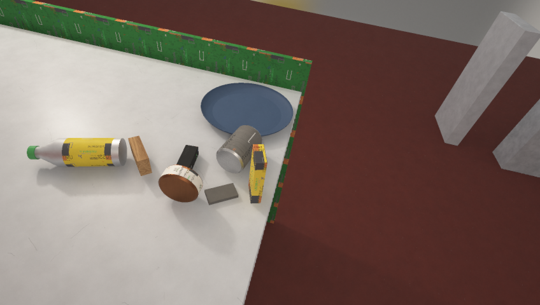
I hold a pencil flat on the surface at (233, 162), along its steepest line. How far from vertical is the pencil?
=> Roughly 0 degrees.
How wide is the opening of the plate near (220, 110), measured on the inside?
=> Roughly 27.6 cm.
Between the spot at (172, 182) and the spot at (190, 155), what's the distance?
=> Roughly 12.4 cm.
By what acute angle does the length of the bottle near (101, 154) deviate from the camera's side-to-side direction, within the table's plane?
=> Roughly 8 degrees.
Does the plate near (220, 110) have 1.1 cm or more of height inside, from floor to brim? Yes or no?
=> Yes.
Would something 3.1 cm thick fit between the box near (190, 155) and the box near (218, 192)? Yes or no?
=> Yes.
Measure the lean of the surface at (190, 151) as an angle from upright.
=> Roughly 90 degrees.
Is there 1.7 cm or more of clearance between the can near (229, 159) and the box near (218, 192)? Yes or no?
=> Yes.
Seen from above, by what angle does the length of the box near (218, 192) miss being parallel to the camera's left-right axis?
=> Roughly 24 degrees.
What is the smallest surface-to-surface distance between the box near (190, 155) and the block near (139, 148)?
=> Roughly 5.5 cm.
